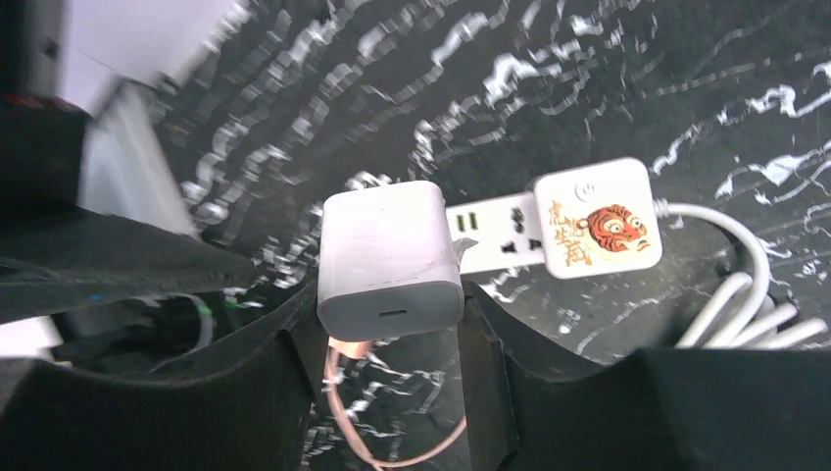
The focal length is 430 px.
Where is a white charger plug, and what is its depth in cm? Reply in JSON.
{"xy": [390, 294], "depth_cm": 11.7}
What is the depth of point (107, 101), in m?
0.538
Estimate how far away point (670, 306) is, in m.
0.281
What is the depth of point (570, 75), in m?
0.307
